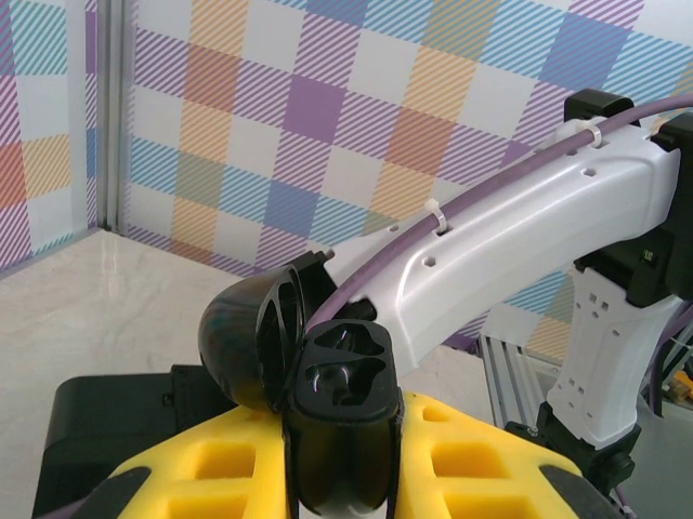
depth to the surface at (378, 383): 7.7 cm
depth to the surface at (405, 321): 19.1 cm
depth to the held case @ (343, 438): 6.7 cm
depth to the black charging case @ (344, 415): 6.7 cm
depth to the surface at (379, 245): 21.4 cm
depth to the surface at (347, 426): 6.7 cm
